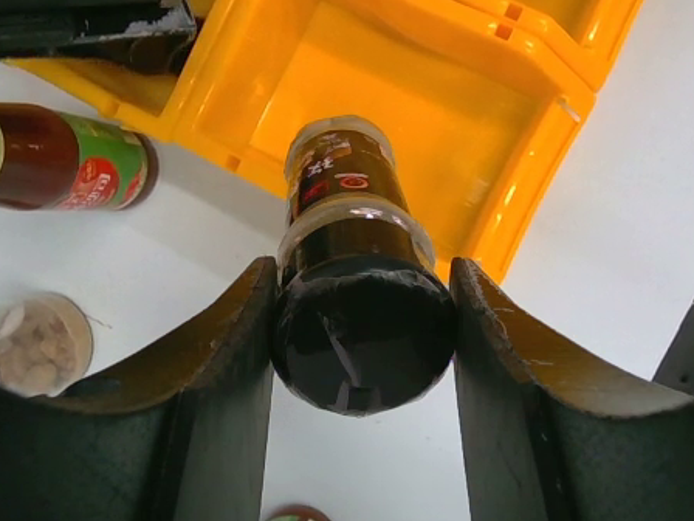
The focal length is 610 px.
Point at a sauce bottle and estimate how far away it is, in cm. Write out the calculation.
Pixel: (17, 155)
Endpoints: (13, 208), (17, 104)
Apparent size = sqrt((17 - 13)**2 + (208 - 104)**2) = 104 px
True size ~ 4.8 cm
Depth = focal length * true size / apparent size = 610 * 4.8 / 104 = 28.2 cm
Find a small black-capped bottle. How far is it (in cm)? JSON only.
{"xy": [364, 329], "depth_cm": 12.5}
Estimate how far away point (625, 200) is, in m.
0.34
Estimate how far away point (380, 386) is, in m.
0.13
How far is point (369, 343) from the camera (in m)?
0.13
